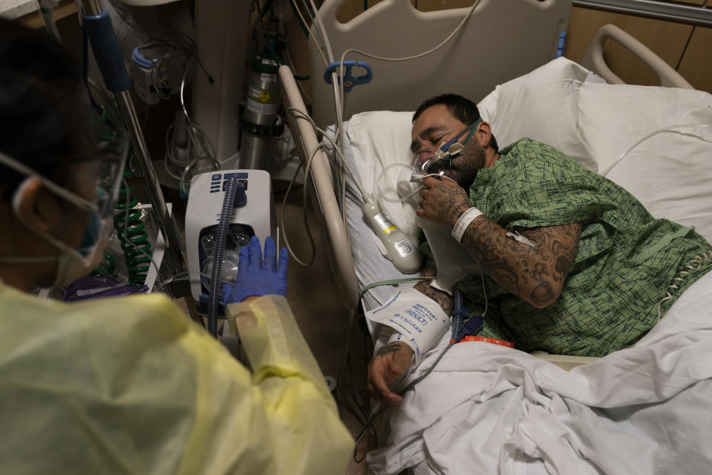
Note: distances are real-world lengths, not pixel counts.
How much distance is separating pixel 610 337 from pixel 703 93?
1.06 metres

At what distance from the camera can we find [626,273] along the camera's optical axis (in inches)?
52.1

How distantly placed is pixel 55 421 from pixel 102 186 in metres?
0.32

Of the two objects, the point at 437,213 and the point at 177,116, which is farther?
the point at 177,116

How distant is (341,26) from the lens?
167 cm

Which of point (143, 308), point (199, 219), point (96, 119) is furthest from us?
point (199, 219)

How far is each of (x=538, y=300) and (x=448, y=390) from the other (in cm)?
31

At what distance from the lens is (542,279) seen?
3.83 ft

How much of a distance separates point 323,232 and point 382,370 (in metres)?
0.48

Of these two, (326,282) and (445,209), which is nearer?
(445,209)

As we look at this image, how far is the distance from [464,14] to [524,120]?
0.46 meters

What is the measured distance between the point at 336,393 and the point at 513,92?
1.27m

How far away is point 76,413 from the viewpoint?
1.68 feet

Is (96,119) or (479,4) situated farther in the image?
(479,4)

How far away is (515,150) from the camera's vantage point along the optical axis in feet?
4.70

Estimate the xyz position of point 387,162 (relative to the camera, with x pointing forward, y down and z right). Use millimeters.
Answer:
(1696, -263, 109)

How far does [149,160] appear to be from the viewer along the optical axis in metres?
1.10

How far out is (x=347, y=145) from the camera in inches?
69.7

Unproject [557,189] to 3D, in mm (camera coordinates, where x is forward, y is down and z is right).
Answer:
(1285, -129, 539)

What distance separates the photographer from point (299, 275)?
221 centimetres

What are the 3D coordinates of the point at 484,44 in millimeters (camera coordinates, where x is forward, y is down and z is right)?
(1869, -751, 501)

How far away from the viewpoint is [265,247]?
103cm

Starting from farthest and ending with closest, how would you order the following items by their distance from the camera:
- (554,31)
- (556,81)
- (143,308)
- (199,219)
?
1. (554,31)
2. (556,81)
3. (199,219)
4. (143,308)
